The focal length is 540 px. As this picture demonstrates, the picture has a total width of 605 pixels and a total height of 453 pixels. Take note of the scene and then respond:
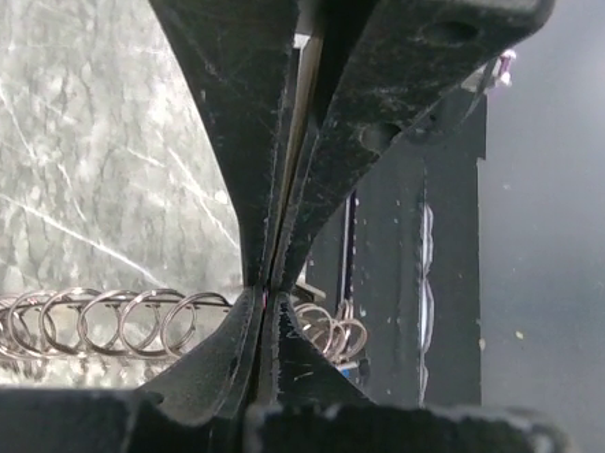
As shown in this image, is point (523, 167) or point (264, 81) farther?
point (523, 167)

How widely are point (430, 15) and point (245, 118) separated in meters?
0.042

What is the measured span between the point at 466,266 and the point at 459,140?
11.5 centimetres

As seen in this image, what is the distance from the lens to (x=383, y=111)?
9.2 centimetres

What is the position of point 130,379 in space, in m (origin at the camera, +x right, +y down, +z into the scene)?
(-0.118, 0.106, 0.363)

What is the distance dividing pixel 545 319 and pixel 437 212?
134mm

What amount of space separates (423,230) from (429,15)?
0.399 metres

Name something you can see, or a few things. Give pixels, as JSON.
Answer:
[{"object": "keyring", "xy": [86, 323]}]

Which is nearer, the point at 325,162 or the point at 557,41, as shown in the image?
the point at 325,162

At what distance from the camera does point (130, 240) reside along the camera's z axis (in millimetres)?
388

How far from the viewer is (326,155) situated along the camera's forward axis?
0.345 feet

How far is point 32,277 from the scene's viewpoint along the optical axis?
0.363 metres

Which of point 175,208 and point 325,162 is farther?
point 175,208

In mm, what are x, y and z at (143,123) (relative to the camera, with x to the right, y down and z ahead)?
(-123, -79, 412)

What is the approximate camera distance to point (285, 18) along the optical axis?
0.070 metres

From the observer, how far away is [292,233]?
127mm

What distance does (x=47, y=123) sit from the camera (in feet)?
1.284

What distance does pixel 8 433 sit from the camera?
32 millimetres
